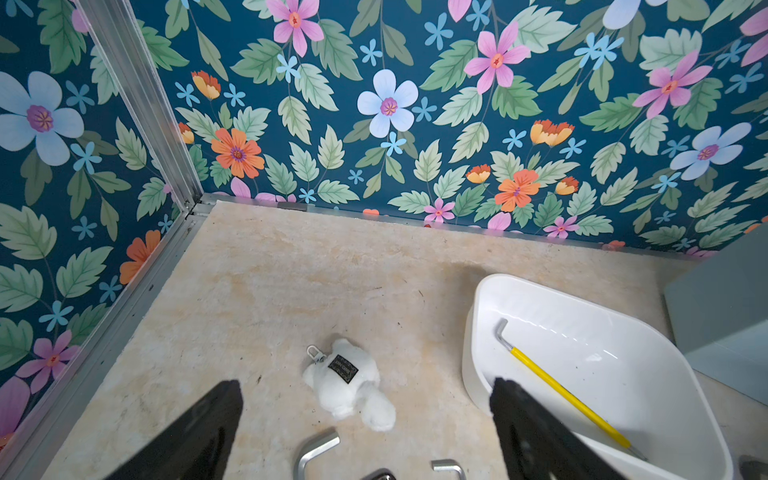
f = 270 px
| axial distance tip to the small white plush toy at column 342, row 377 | 5.0 inches |
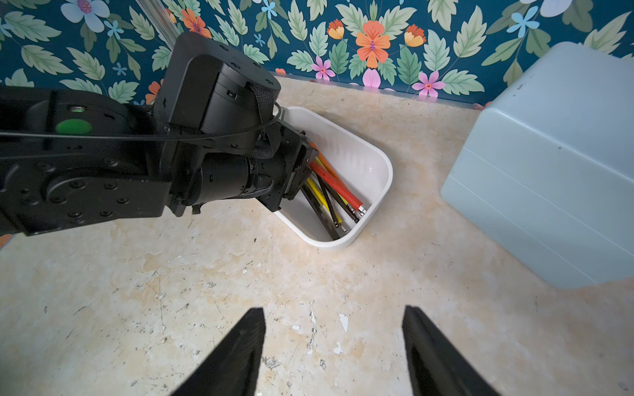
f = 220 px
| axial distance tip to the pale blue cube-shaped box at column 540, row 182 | 5.0 inches |
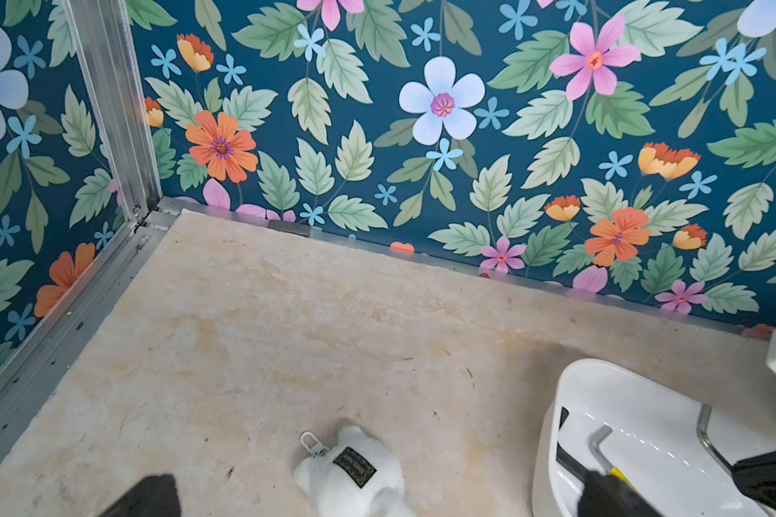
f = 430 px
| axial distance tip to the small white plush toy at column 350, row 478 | 5.9 inches |
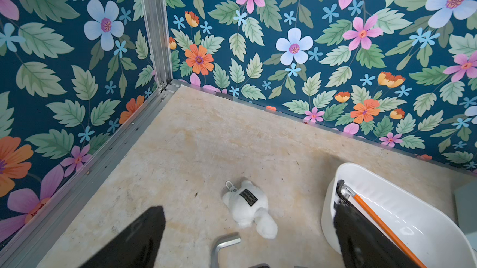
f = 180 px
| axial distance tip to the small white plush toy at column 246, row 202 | 6.0 inches |
